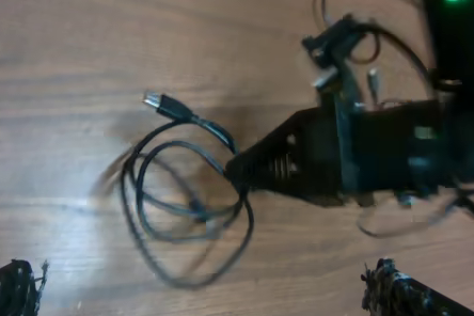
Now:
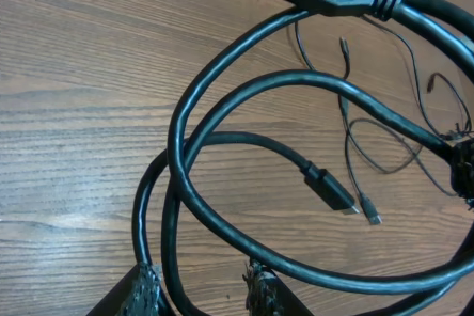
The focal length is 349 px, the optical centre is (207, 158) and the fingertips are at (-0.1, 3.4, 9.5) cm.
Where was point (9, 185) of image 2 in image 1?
[39, 169]
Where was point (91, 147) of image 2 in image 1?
[117, 131]
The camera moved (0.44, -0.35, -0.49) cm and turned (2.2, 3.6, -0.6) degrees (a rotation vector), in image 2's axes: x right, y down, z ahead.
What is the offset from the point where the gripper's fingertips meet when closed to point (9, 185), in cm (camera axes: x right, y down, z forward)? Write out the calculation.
Same point in image 1: (39, 169)
Lens distortion: small
Corrected for the turn = (39, 169) rotated by (-2.2, -3.6, 0.6) degrees = (11, 181)
Shift in y = 181 − 185 = -4 px, too small to triangulate
Estimated depth ≈ 27.3 cm
Right of the camera ≈ -15.7 cm
Down from the camera ≈ 2.1 cm
Offset = (right, down, depth) − fingertips = (-15.7, 2.1, 27.3) − (-0.1, 3.4, 9.5) = (-15.6, -1.3, 17.8) cm
Between the fingers? no
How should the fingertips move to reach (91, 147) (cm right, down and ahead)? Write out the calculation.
Same point in image 1: (117, 131)
Lens distortion: small
Corrected for the turn = (117, 131) rotated by (-2.2, -3.6, 0.6) degrees = (94, 143)
Shift in y = 143 − 147 = -4 px, too small to triangulate
Estimated depth ≈ 31.6 cm
Right of the camera = (x − centre x) × depth ÷ focal length = (91 − 207) × 31.6 ÷ 349 = -10.5 cm
Down from the camera = (y − centre y) × depth ÷ focal length = (147 − 158) × 31.6 ÷ 349 = -1.0 cm
Offset = (right, down, depth) − fingertips = (-10.5, -1.0, 31.6) − (-0.1, 3.4, 9.5) = (-10.4, -4.4, 22.1) cm
Between the fingers? no
